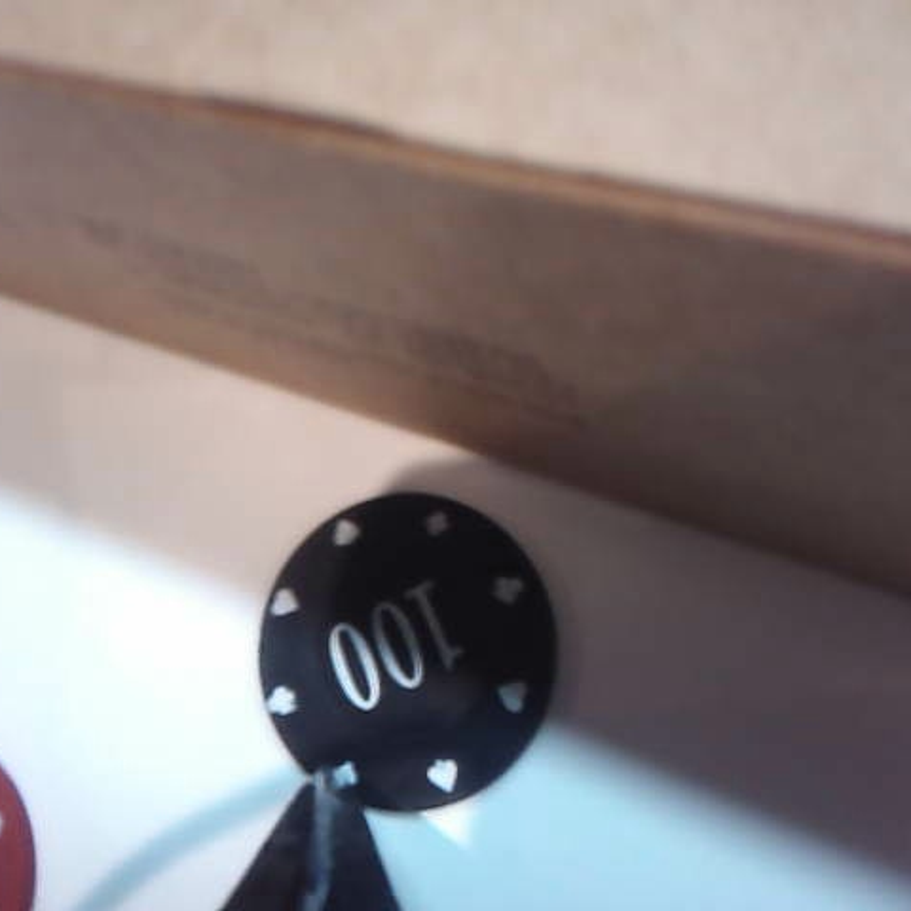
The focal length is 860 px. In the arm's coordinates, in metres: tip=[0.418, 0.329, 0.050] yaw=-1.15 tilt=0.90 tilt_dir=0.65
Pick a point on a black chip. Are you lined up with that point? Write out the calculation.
Black chip: at (407, 651)
Where the gripper would land, going straight down: (355, 785)
Error right in the picture ≈ 0.007 m
Error up in the picture ≈ 0.016 m
Picture right, in the arm's axes = (cos(yaw), sin(yaw)) = (cos(-1.15), sin(-1.15)) = (0.408, -0.913)
Picture up, in the arm's axes = (-sin(yaw), cos(yaw)) = (0.913, 0.408)
Move = error right × picture right + error up × picture up = 0.007 × (0.408, -0.913) + 0.016 × (0.913, 0.408) = (0.017, 0.000) m
Goal = tip + move = (0.418, 0.329) + (0.017, 0.000) = (0.435, 0.329) m
Length of the move = √(0.017² + 0.000²) = 0.017 m
Lined up (within 0.02 m)? 0.017 < 0.02, so yes
